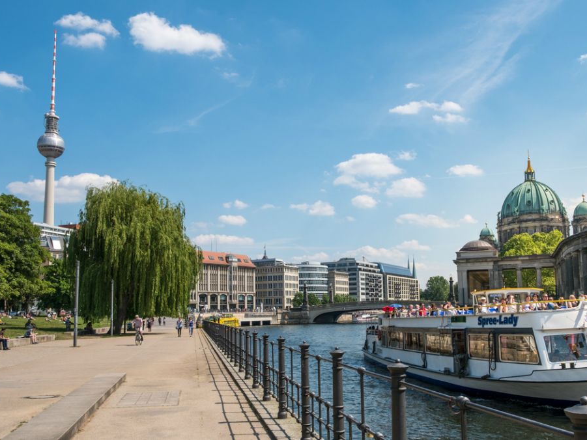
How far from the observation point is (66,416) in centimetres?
1109

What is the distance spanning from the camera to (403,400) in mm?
6107

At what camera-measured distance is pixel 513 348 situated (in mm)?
22752

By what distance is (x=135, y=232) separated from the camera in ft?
152

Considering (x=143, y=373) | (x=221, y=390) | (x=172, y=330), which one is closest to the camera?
(x=221, y=390)

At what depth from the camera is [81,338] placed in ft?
153

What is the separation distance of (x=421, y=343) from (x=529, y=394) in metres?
8.67

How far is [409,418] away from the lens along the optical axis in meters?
20.4

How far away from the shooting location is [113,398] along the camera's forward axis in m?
14.7

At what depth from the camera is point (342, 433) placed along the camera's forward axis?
330 inches

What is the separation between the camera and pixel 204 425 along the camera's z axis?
37.0 feet

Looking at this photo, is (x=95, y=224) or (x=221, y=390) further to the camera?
(x=95, y=224)

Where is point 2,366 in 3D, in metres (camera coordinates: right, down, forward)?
(-10.69, 5.41, 23.68)

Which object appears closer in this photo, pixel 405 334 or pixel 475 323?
pixel 475 323

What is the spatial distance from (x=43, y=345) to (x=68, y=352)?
742cm

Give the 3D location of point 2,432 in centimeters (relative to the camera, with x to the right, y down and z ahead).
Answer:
(-468, 343, 1037)

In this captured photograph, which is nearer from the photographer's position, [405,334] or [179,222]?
[405,334]

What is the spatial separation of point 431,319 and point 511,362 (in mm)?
5947

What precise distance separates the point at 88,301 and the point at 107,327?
21.1 meters

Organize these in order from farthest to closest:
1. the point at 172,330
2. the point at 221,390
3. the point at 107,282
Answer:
the point at 172,330 → the point at 107,282 → the point at 221,390

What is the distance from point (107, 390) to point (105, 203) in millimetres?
34325

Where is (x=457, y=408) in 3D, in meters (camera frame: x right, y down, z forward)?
(1.34, 1.55, 5.06)

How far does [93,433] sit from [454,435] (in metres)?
11.4
